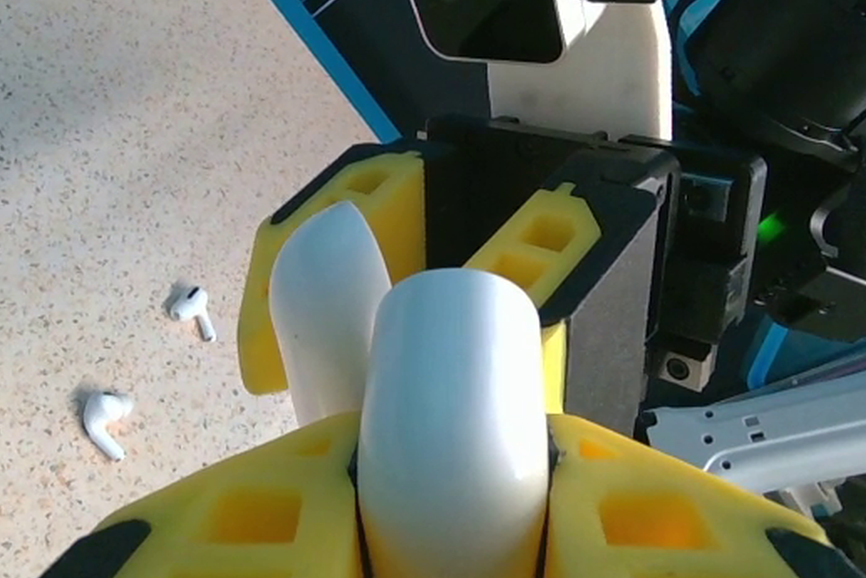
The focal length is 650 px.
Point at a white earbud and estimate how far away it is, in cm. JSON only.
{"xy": [190, 307], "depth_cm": 36.5}
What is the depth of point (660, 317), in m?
0.159
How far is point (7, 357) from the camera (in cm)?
28.6
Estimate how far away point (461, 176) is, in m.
0.173
